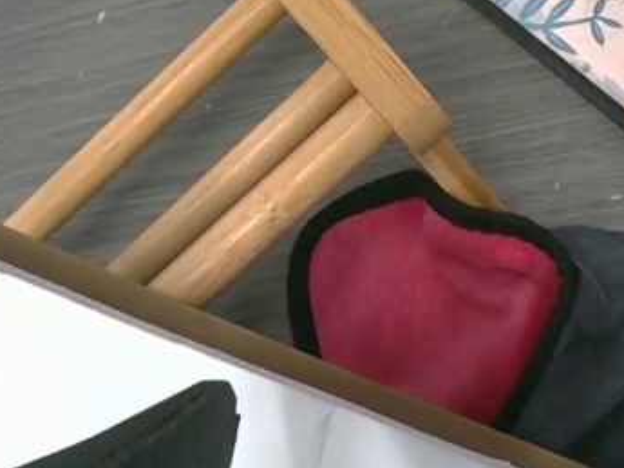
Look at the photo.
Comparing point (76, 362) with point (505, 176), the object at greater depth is point (505, 176).
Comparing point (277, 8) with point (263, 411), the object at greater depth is point (277, 8).
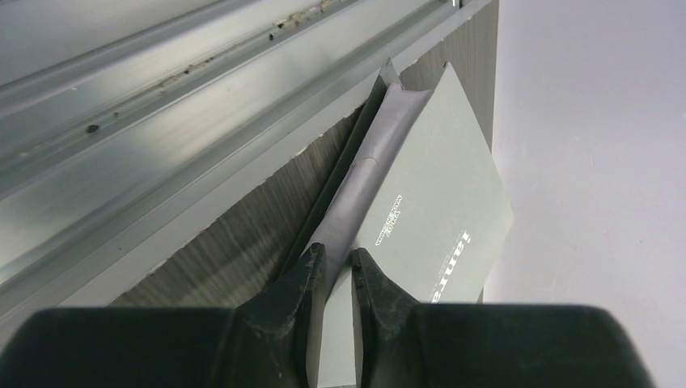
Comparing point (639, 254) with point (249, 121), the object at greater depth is point (639, 254).
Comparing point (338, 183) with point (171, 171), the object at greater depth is point (338, 183).
